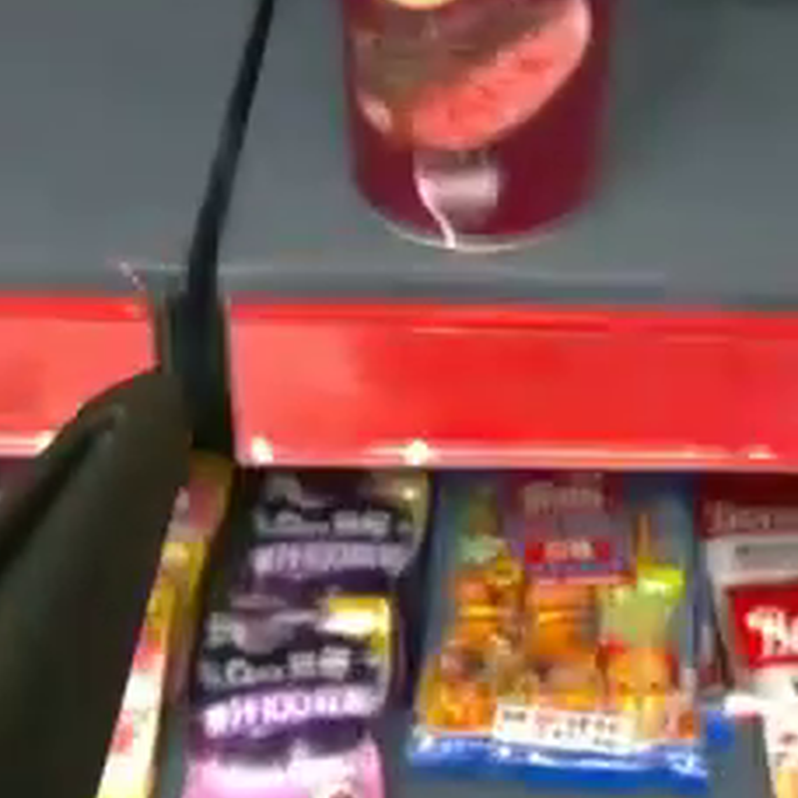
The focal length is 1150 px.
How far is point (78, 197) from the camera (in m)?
0.28
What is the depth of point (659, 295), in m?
0.28
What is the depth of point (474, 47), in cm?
24.0
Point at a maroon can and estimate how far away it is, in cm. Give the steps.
Position in the image: (467, 26)
Edges: (344, 31), (610, 31)
Size in pixels = 610 - 344 = 266 px
Real size ≈ 5.8 cm
Depth = focal length · real size / size in pixels = 1150 · 5.8 / 266 = 25.1 cm
